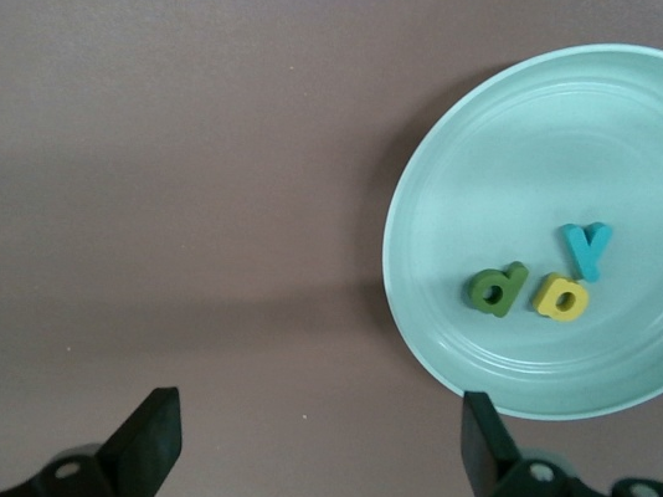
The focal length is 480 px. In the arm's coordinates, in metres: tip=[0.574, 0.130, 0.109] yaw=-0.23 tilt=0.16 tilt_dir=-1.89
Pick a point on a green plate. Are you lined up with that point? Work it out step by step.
Green plate: pixel (652, 126)
Going straight down, the gripper lands at: (338, 279)
Offset right in the image ≈ 0.161 m
Offset up in the image ≈ 0.084 m
Image right, in the arm's axes = (cos(yaw), sin(yaw)) = (cos(-0.23), sin(-0.23)) = (0.974, -0.228)
Image up, in the arm's axes = (-sin(yaw), cos(yaw)) = (0.228, 0.974)
Move = offset right * image right + offset up * image up = 0.161 * (0.974, -0.228) + 0.084 * (0.228, 0.974) = (0.176, 0.045) m
New position = tip + move = (0.574, 0.130) + (0.176, 0.045) = (0.750, 0.175) m
Distance to move = sqrt(0.176^2 + 0.045^2) = 0.182 m
Lined up (within 0.02 m)? 0.182 >= 0.02, so no
